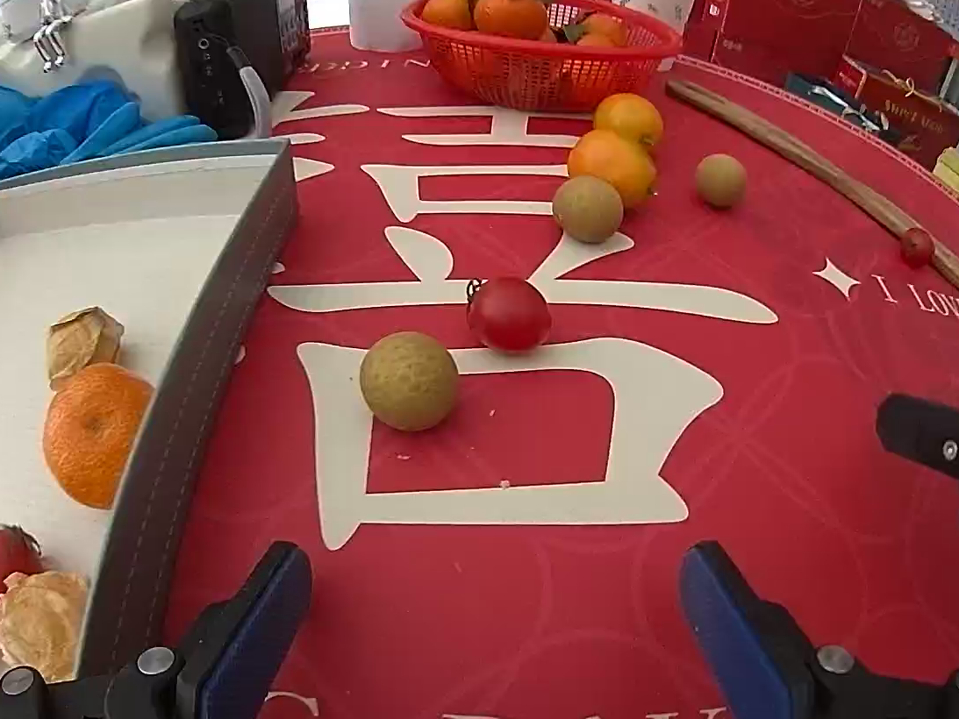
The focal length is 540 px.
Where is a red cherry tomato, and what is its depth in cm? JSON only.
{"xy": [509, 316], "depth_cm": 15.1}
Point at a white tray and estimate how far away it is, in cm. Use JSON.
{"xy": [60, 244], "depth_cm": 18.6}
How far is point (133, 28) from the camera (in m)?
0.175
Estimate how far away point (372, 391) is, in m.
0.132
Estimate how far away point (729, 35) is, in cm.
101.7
